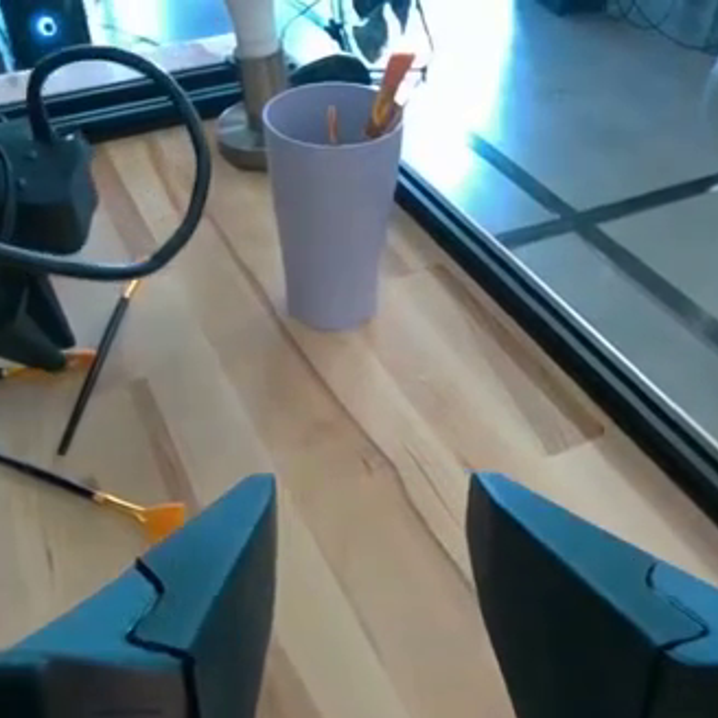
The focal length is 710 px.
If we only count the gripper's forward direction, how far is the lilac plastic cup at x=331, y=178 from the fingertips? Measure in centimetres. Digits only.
29

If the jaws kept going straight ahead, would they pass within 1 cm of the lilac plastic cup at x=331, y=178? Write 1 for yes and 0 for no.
0

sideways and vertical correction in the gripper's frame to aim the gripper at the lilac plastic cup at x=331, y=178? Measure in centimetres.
left by 1; up by 3

